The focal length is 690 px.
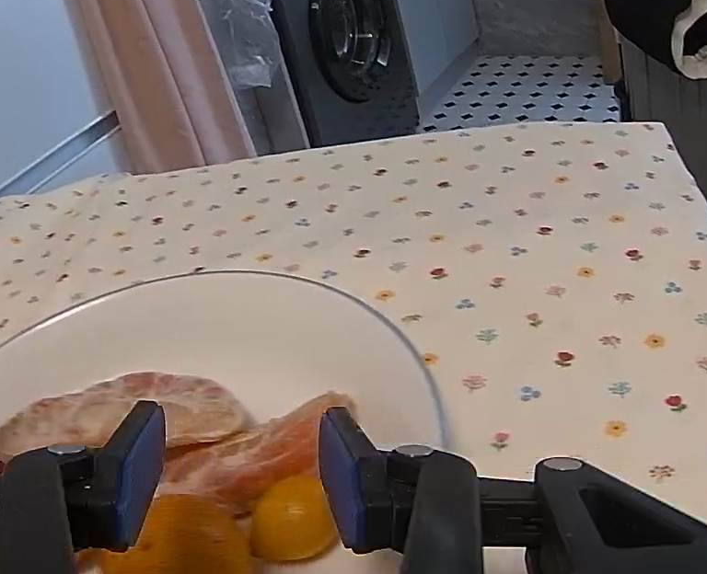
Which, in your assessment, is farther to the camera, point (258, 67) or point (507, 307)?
point (258, 67)

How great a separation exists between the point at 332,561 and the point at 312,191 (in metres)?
0.257

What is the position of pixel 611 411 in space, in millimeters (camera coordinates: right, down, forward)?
(89, 42, 220)

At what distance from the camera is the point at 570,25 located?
2387 millimetres

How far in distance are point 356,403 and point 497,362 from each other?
0.062 meters

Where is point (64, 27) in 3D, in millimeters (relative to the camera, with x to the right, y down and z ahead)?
(-494, -457, 1062)

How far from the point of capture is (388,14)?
1.949 m

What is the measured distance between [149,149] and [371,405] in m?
1.134

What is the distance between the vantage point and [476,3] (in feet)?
8.282

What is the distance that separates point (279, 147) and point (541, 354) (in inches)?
58.65

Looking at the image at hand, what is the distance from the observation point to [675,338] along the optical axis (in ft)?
0.787

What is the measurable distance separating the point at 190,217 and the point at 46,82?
0.823 metres

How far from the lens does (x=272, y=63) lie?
1.492m

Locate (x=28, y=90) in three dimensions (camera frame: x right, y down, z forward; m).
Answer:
(-0.534, -0.328, 1.017)

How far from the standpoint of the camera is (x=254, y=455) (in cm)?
20.1

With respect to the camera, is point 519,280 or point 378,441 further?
point 519,280

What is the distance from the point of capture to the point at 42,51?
1.031m

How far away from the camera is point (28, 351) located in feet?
0.860

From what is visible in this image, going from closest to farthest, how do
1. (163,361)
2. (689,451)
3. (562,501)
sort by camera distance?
(562,501) < (689,451) < (163,361)

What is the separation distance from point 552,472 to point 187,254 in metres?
0.305

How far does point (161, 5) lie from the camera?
1.158m

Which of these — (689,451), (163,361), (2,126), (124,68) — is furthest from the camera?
(124,68)

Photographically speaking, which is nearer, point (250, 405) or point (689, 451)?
point (689, 451)
